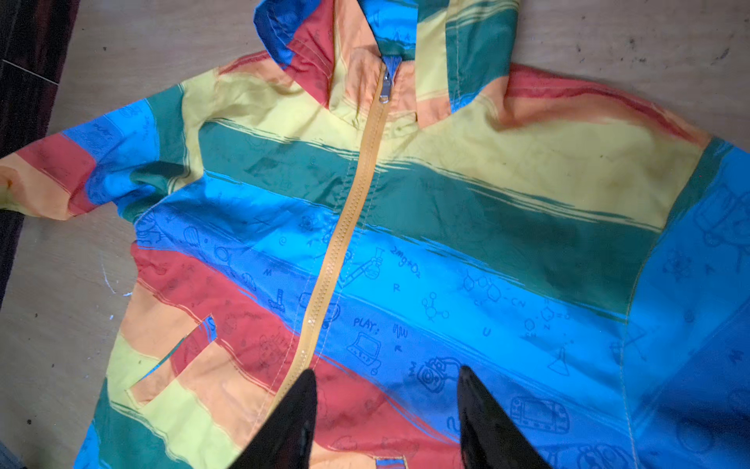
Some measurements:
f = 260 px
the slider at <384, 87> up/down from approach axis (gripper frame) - up by 4 inches
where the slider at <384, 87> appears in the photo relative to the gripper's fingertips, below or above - above
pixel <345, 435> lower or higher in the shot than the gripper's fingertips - lower
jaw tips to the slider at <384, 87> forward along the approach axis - 8 inches
